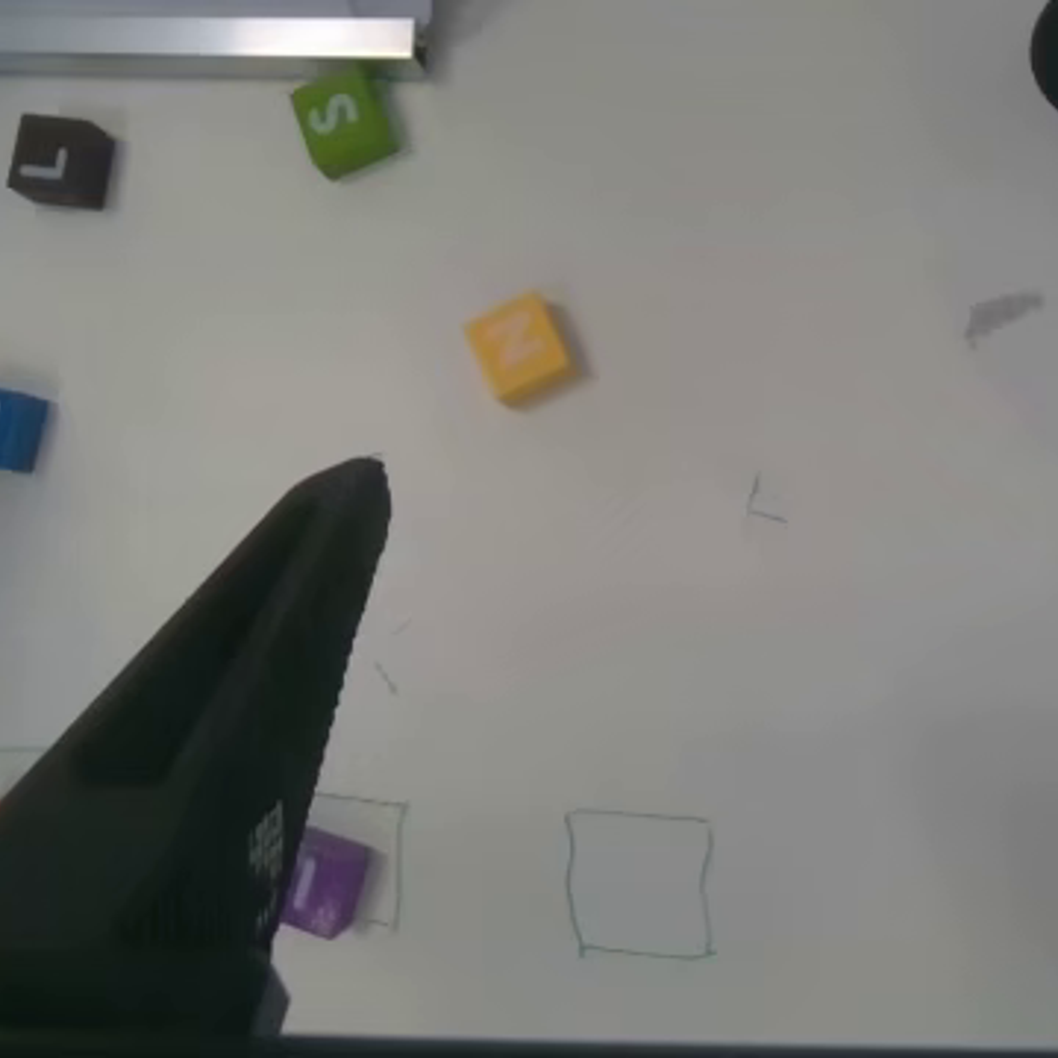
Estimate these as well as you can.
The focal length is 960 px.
Ranked by vertical place in the image, with rank 1 nearest the top edge, which of the drawn square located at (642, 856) or the block located at (66, 148) has the higher-numbered rank?
A. the drawn square
B. the block
Answer: A
If this photo were mirrored left-to-right, would the drawn square then appear to the left of the block located at (66, 148)?
A. yes
B. no
Answer: A
In a left-right mirrored copy of the photo, which side of the block located at (66, 148) is the drawn square on, right or left?
A. right
B. left
Answer: B
If the photo were rotated 90 degrees clockwise, which would be further left: the block located at (66, 148) or the drawn square?
A. the block
B. the drawn square
Answer: B
